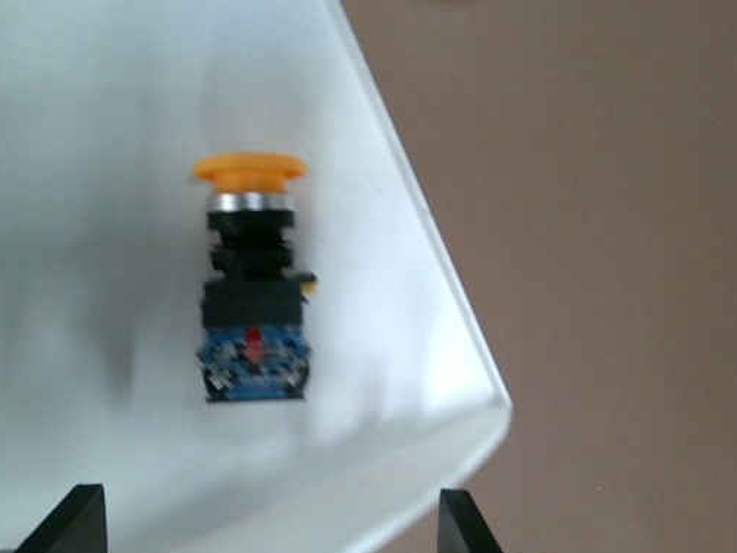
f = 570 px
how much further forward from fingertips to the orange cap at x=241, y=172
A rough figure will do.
0.03m
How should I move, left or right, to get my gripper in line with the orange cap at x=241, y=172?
left
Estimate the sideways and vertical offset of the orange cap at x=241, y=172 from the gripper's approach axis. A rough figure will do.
left 0.01m, up 0.10m
